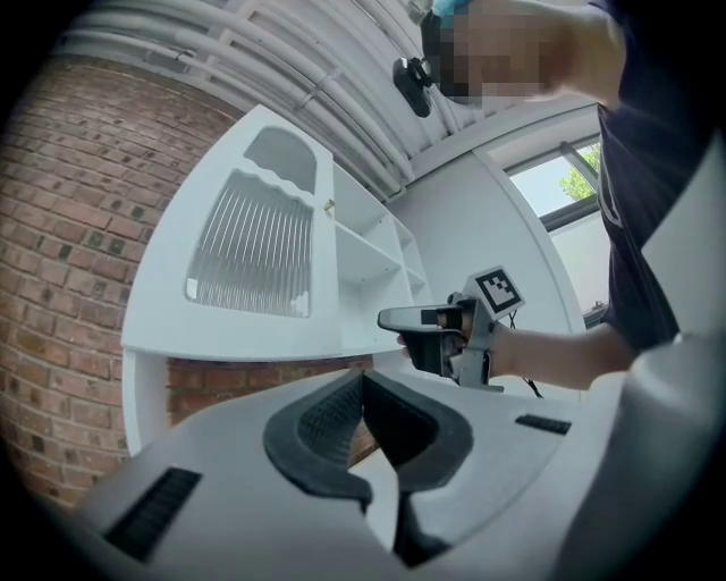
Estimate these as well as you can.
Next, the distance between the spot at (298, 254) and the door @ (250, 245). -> roughly 87 millimeters
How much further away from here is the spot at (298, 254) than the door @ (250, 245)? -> roughly 64 millimeters
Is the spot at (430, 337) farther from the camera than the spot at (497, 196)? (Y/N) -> N
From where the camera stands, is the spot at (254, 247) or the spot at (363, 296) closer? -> the spot at (254, 247)
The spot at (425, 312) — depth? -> roughly 206 millimeters
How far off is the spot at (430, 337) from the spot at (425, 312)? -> roughly 48 millimeters
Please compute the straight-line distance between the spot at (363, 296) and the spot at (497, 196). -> roughly 1281 millimeters
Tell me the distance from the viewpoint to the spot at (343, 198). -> roughly 703 millimeters
